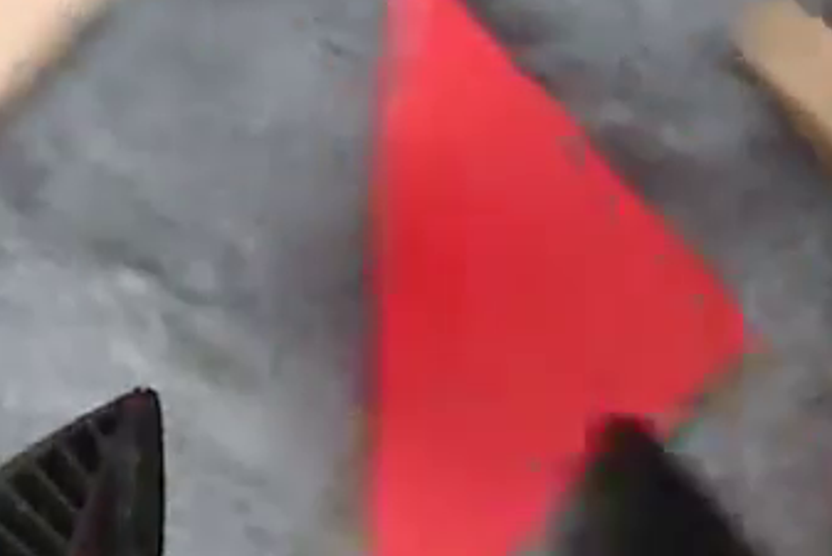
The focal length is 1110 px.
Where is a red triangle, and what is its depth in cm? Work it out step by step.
Pixel: (544, 310)
Edge pixels: (377, 306), (739, 312)
Apparent size = √((739 - 377)² + (312 - 306)²) = 362 px
True size ≈ 4.7 cm
Distance = focal length · true size / apparent size = 1110 · 4.7 / 362 = 14.4 cm
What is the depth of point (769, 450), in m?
0.156
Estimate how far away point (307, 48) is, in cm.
13.6
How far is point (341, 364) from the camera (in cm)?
15.0
